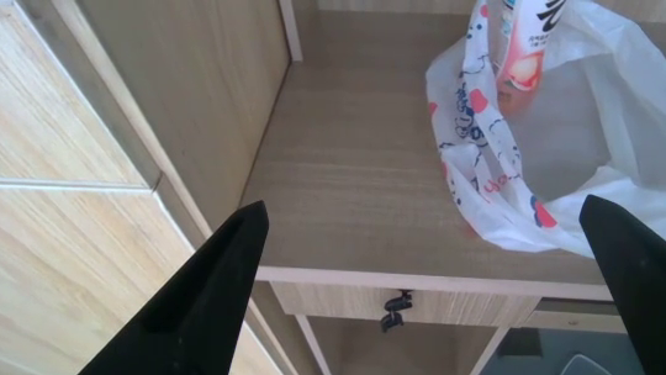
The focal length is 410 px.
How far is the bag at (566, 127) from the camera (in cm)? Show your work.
True size ≈ 26.3 cm
Edge pixels: (456, 205), (665, 57)
Size in pixels = √((665 − 456)² + (205 − 57)²) = 256 px
Depth = focal length × true size / size in pixels = 410 × 26.3 / 256 = 42.1 cm
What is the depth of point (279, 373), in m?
0.632
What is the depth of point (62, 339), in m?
0.561
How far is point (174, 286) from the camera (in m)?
0.091
